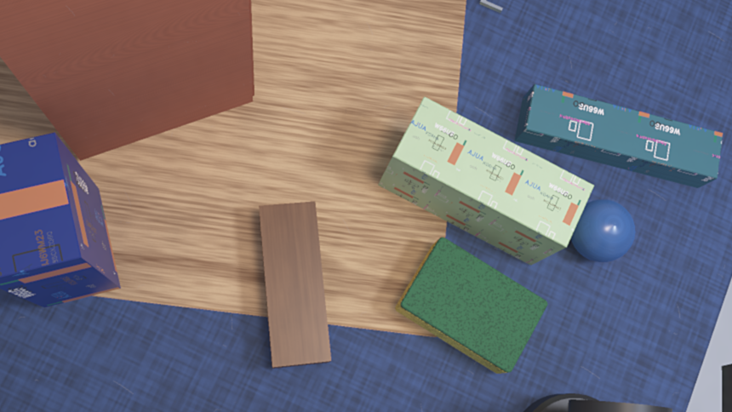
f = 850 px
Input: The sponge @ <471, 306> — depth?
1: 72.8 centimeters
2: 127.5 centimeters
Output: 1
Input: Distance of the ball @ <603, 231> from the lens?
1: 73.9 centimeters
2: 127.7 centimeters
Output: 1
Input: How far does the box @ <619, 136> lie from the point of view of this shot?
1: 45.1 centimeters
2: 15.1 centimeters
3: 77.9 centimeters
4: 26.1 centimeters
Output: 3
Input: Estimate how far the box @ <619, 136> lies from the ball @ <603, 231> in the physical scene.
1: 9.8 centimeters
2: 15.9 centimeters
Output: 1
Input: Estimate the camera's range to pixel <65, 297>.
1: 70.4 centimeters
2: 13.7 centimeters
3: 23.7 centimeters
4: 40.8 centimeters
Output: 1
